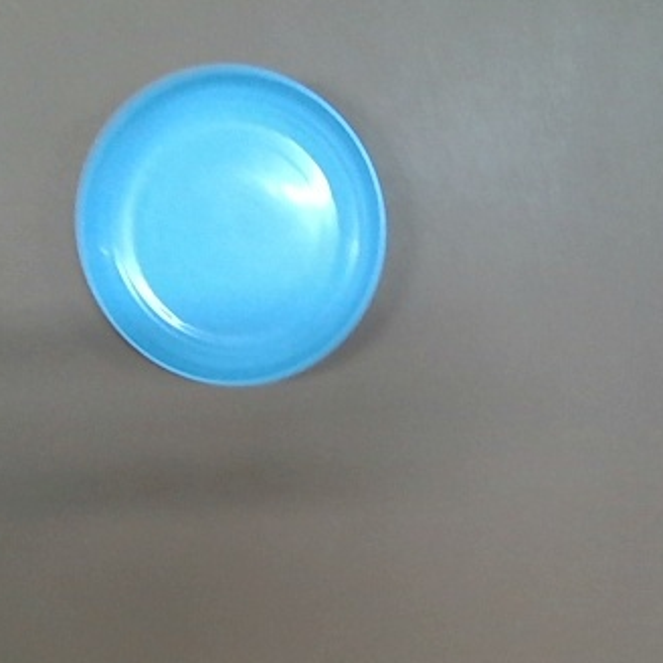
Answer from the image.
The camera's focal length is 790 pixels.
Query: Hey, how wide's the sky blue plate at (229, 205)?
Result: Approximately 19.6cm.
Query: Depth estimate for the sky blue plate at (229, 205), please.
Result: Close to 51.0cm.
